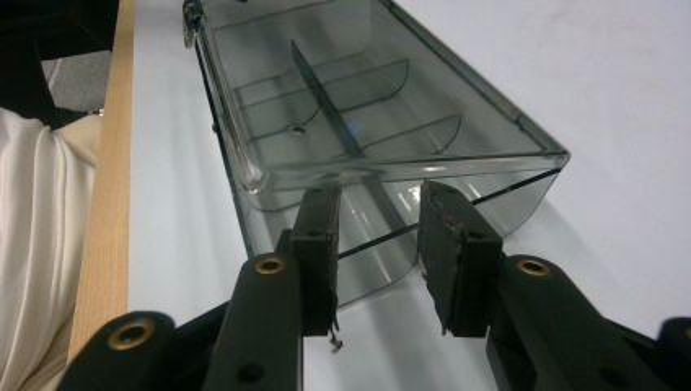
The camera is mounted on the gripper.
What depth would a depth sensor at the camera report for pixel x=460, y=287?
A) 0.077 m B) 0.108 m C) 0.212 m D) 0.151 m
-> A
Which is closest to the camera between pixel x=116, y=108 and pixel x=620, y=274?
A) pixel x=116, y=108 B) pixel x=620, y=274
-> B
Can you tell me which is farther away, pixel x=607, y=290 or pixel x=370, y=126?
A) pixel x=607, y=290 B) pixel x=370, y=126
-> B
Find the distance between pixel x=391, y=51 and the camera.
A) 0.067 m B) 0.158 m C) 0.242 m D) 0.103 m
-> C
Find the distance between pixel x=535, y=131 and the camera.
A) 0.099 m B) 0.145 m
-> B
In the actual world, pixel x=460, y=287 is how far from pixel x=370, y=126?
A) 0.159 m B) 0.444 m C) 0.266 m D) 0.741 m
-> A
